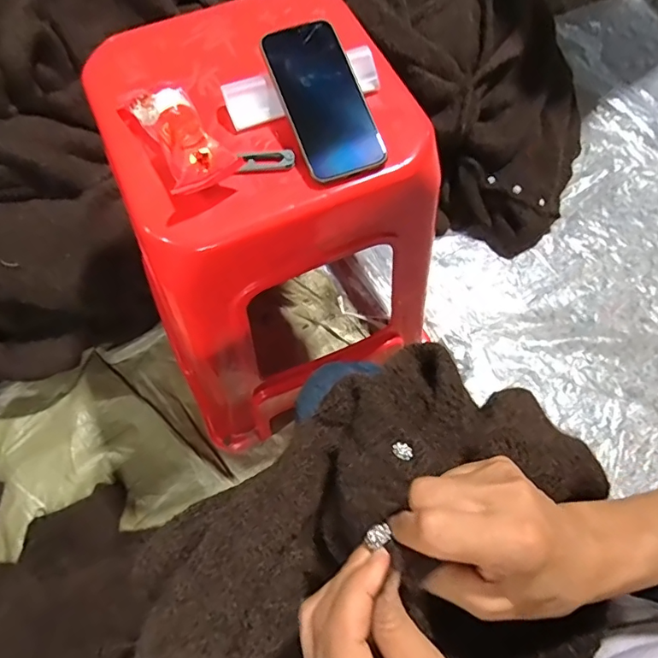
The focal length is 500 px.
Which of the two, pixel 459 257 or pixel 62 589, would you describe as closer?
pixel 62 589

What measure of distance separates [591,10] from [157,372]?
1.426 meters

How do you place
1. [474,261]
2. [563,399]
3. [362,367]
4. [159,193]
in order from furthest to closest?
[474,261]
[563,399]
[362,367]
[159,193]

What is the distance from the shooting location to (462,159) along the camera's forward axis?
3.108 ft

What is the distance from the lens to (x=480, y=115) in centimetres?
91.4

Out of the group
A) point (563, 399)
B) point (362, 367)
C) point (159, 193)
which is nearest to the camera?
point (159, 193)

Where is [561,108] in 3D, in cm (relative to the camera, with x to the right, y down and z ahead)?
(47.2, -44.8, 101.2)

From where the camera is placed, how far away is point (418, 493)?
26.0cm

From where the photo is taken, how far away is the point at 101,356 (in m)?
0.921

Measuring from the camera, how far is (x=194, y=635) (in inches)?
13.59

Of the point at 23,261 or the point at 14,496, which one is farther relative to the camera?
the point at 14,496

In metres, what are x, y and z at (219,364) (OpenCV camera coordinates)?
(-0.143, 0.046, 0.650)

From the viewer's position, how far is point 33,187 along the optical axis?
74.0 centimetres

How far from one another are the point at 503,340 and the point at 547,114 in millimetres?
458

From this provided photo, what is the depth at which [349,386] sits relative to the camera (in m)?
0.435

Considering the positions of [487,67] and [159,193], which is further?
[487,67]

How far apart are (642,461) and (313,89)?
816 millimetres

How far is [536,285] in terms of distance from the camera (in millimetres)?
993

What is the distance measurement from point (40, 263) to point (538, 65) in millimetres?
953

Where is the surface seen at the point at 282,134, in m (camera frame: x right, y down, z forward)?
(-0.045, -0.187, 0.480)

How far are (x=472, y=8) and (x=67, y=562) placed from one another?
1.131 metres

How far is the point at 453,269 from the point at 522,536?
81.7 centimetres

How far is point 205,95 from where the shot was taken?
1.677 ft
